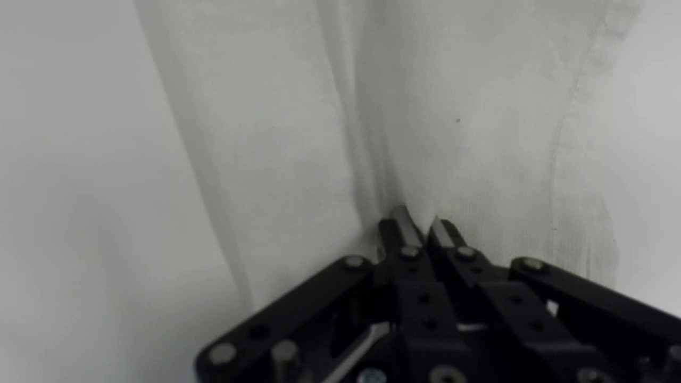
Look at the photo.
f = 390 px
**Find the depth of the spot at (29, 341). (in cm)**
I'd say 15.0 centimetres.

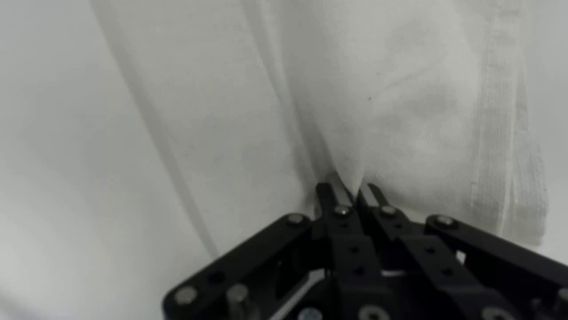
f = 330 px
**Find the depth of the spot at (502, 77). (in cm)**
I'd say 16.8 centimetres.

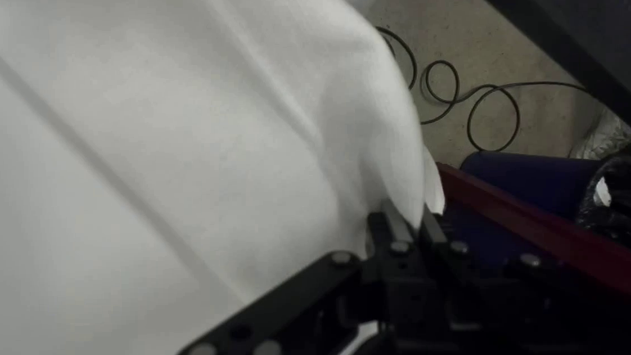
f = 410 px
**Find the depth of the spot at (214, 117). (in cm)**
I'd say 17.8 centimetres.

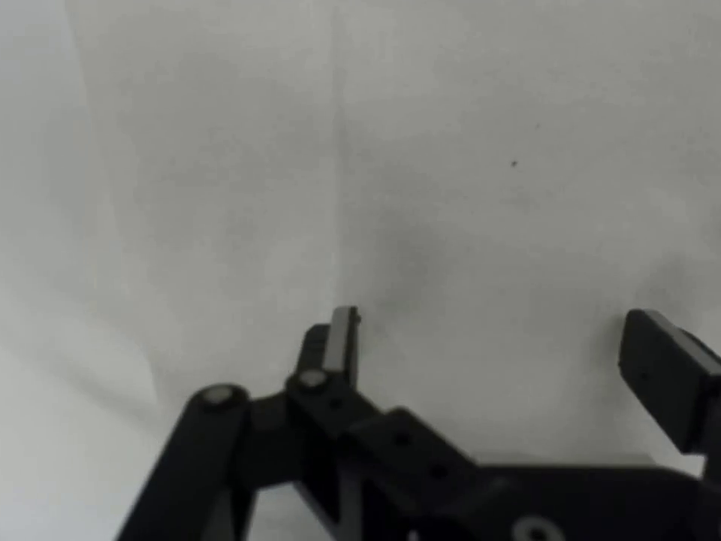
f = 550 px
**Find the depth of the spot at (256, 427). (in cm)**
I'd say 10.9 centimetres.

